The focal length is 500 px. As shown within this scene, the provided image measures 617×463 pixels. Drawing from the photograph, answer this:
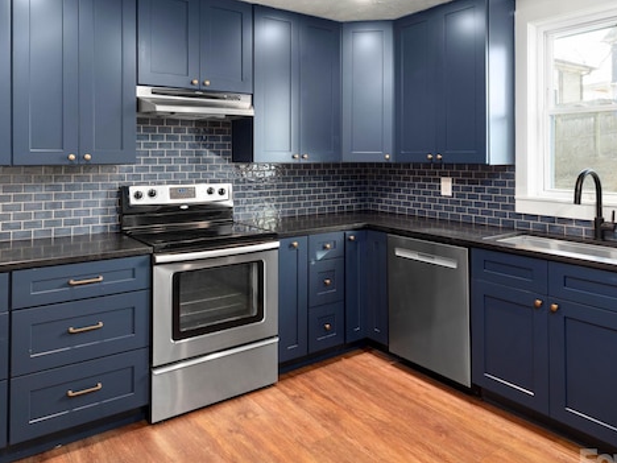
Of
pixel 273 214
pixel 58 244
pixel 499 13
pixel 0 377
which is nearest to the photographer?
pixel 0 377

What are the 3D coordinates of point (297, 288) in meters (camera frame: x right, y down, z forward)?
(-0.08, 0.37, 3.30)

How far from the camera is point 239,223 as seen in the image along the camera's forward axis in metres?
3.44

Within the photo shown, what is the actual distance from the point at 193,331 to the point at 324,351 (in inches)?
43.5

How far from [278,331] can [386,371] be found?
0.78 m

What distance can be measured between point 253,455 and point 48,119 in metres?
1.98

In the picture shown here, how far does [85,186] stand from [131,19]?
101cm

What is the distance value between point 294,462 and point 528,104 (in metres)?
2.53

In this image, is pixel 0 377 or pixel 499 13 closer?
pixel 0 377

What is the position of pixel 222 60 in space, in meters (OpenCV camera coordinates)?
(-0.55, -1.09, 3.12)

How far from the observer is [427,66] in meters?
3.47

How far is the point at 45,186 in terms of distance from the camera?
2821 millimetres

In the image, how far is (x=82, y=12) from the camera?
260 centimetres

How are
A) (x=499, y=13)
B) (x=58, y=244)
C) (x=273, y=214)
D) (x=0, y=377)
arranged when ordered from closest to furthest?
1. (x=0, y=377)
2. (x=58, y=244)
3. (x=499, y=13)
4. (x=273, y=214)

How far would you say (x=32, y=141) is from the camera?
2.51 meters

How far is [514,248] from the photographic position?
270 cm

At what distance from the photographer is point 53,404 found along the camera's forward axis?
2396mm

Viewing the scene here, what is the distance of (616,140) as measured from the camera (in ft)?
9.60

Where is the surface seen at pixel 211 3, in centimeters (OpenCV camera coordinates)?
(-60, -142, 305)

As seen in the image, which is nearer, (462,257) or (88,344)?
(88,344)

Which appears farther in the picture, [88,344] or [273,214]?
[273,214]

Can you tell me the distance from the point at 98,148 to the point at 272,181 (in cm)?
139

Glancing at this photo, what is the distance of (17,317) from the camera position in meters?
2.25
